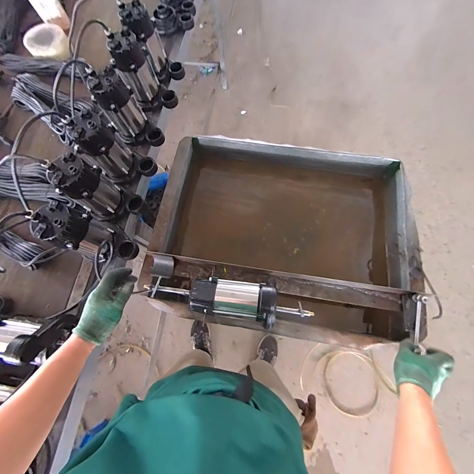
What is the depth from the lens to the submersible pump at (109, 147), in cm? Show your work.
Edge pixels: (75, 114), (151, 176)
Physical size across the view ≈ 27.7 cm
Apparent size = √((151 - 75)² + (176 - 114)²) = 98 px
Focal length ≈ 230 px
Distance = focal length · physical size / apparent size = 230 · 27.7 / 98 = 65.0 cm
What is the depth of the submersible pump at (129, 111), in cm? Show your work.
Edge pixels: (89, 67), (152, 145)
Physical size across the view ≈ 29.9 cm
Apparent size = √((152 - 89)² + (145 - 67)²) = 100 px
Distance = focal length · physical size / apparent size = 230 · 29.9 / 100 = 68.8 cm
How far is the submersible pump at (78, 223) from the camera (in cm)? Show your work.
Edge pixels: (29, 220), (138, 246)
Physical size across the view ≈ 27.9 cm
Apparent size = √((138 - 29)² + (246 - 220)²) = 112 px
Distance = focal length · physical size / apparent size = 230 · 27.9 / 112 = 57.3 cm
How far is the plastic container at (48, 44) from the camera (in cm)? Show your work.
Edge pixels: (22, 41), (68, 42)
Physical size across the view ≈ 17.6 cm
Apparent size = √((68 - 22)² + (42 - 41)²) = 46 px
Distance = focal length · physical size / apparent size = 230 · 17.6 / 46 = 88.0 cm
